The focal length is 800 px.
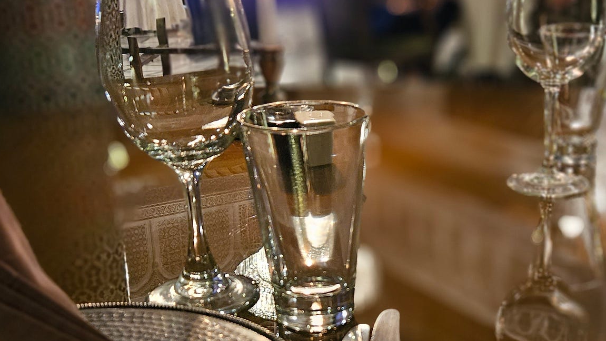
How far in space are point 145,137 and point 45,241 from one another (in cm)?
23

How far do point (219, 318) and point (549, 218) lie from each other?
41 centimetres

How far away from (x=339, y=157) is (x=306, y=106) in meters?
0.09

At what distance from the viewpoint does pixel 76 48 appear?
1.67 metres

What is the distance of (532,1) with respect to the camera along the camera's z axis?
35.7 inches

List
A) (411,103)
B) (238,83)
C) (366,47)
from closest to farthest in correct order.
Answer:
(238,83), (411,103), (366,47)

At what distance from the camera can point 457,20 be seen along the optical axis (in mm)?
4660

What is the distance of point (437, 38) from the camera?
4.36m

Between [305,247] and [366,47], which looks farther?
[366,47]

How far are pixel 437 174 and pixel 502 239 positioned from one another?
0.24 meters

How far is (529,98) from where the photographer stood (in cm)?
143

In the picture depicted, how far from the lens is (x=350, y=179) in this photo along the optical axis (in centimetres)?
55

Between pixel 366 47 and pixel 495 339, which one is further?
pixel 366 47

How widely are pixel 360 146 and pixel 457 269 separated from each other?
24cm

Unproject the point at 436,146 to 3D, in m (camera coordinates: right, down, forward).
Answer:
(0.19, -0.04, 1.16)

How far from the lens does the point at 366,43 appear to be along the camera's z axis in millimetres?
3957

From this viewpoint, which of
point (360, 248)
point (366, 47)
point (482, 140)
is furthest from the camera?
point (366, 47)

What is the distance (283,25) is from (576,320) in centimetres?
672

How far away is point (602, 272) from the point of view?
0.69m

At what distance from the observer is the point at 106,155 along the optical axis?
1151 millimetres

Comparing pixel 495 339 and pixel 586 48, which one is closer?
pixel 495 339

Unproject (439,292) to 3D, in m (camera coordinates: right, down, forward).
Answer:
(0.12, 0.11, 0.68)

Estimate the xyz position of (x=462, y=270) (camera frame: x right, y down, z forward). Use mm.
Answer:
(147, 92, 728)
